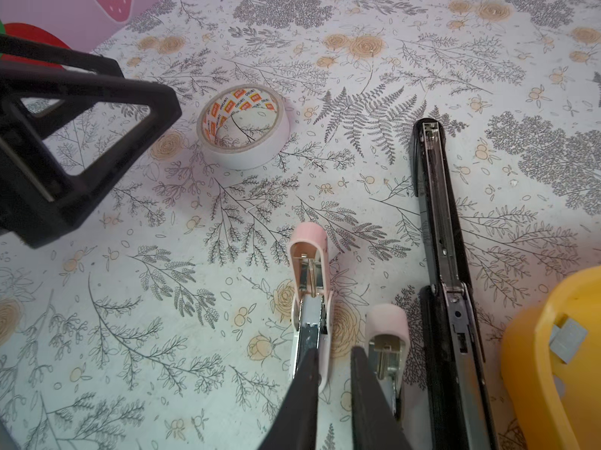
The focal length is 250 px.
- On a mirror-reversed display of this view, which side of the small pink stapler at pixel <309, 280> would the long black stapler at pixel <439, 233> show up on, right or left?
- left
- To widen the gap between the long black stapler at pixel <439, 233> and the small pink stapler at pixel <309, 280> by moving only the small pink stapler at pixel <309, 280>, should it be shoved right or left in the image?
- left
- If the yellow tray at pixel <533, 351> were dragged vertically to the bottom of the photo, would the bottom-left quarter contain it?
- no
